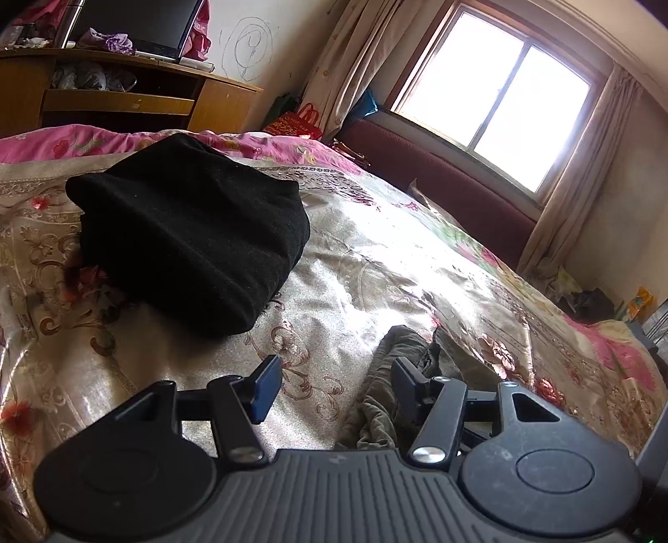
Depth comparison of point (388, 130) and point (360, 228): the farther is point (388, 130).
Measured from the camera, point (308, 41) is 72.9 inches away.
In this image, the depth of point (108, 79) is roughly 25.2 inches.
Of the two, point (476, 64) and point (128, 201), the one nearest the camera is point (128, 201).
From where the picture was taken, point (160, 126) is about 36.6 inches away.
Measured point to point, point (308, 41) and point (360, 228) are 90.5 inches apart.
